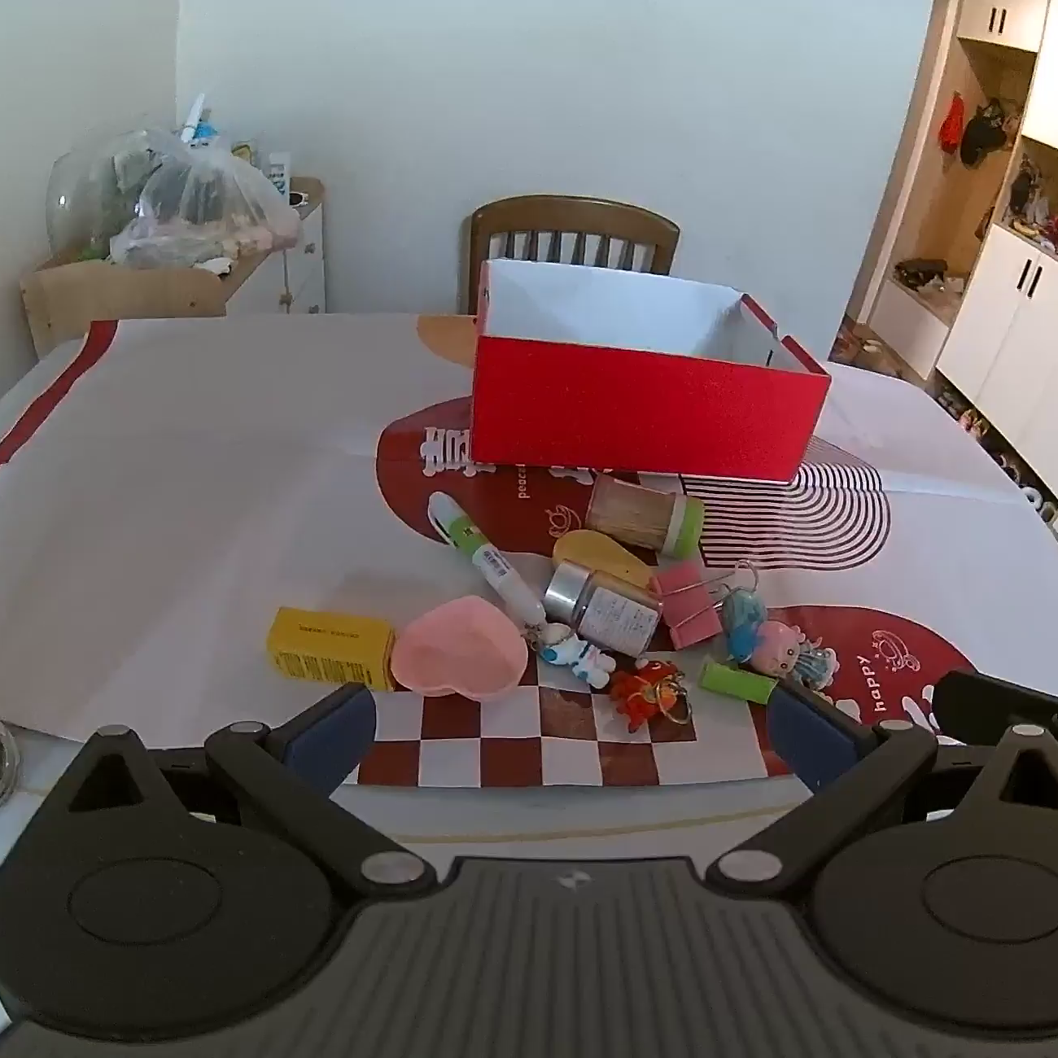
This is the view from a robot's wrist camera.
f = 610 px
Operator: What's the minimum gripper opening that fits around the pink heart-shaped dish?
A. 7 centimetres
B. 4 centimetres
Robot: A
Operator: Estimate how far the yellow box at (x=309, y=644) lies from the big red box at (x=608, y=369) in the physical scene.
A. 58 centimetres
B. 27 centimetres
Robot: B
